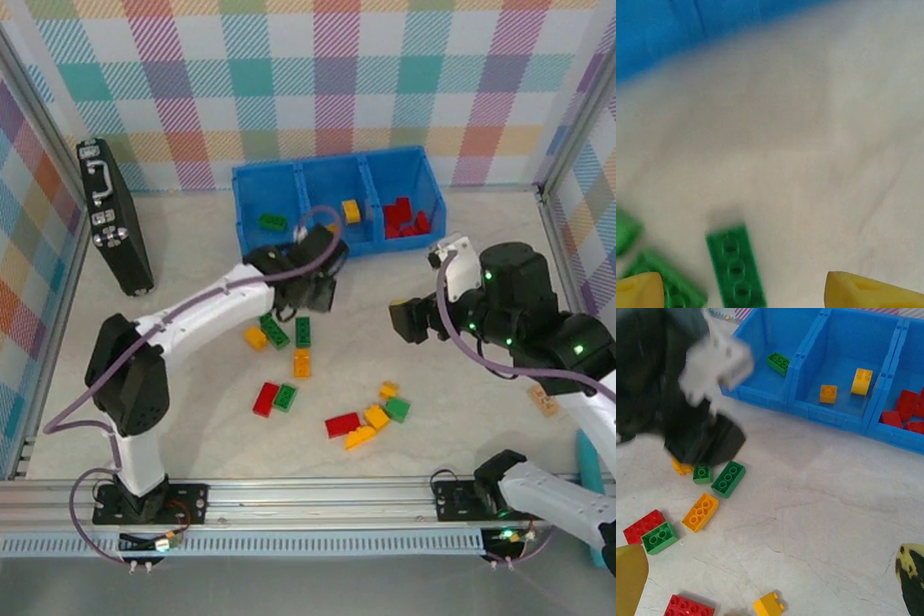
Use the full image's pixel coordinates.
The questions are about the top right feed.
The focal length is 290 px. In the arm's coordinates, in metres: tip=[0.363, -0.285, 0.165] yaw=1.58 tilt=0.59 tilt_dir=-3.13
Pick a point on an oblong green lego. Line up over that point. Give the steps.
Oblong green lego: at (736, 271)
Where the gripper would land: (743, 249)
Gap right in the image ~ -0.006 m
Gap up in the image ~ -0.016 m
Image right, in the arm's axes = (cos(yaw), sin(yaw)) = (cos(1.58), sin(1.58)) = (-0.009, 1.000)
Image up, in the arm's axes = (-sin(yaw), cos(yaw)) = (-1.000, -0.009)
Move = gap right * image right + gap up * image up = -0.006 * (-0.009, 1.000) + (-0.016) * (-1.000, -0.009) = (0.016, -0.006) m
New position = tip + move = (0.363, -0.285) + (0.016, -0.006) = (0.379, -0.291) m
Length of the move = sqrt(0.016**2 + (-0.006)**2) = 0.017 m
Lined up before the move (within 0.02 m)? 0.017 < 0.02, so yes
